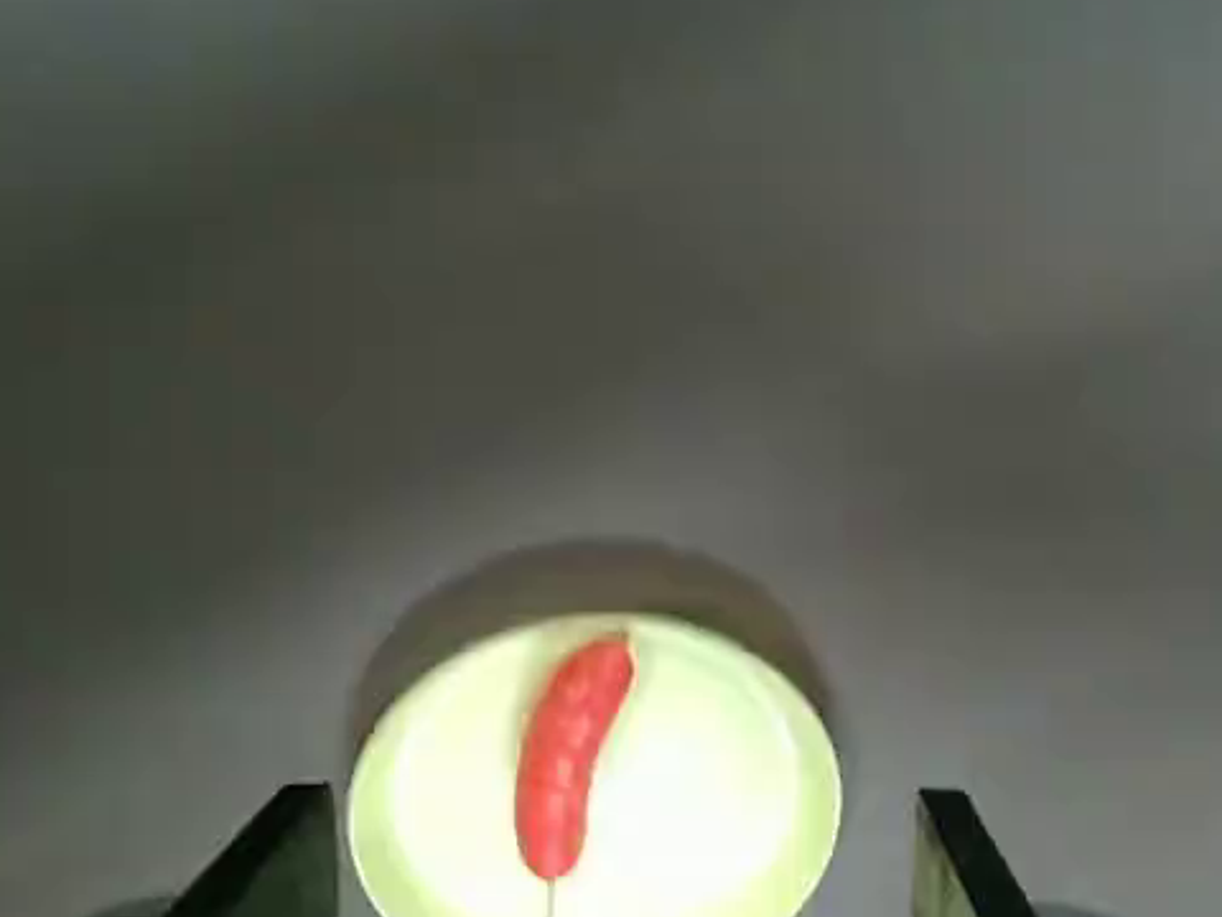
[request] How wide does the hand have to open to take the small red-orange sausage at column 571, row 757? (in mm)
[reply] To fit around the small red-orange sausage at column 571, row 757, the fingers should spread 29 mm.
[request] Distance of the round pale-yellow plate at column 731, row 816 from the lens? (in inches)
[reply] The camera is separated from the round pale-yellow plate at column 731, row 816 by 16.1 in.
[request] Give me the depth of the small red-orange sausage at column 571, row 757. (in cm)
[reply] Measured from the camera, the small red-orange sausage at column 571, row 757 is 37.1 cm away.
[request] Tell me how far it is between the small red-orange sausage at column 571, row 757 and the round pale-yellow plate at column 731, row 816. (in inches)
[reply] The 3D distance between the small red-orange sausage at column 571, row 757 and the round pale-yellow plate at column 731, row 816 comes to 3.2 in.
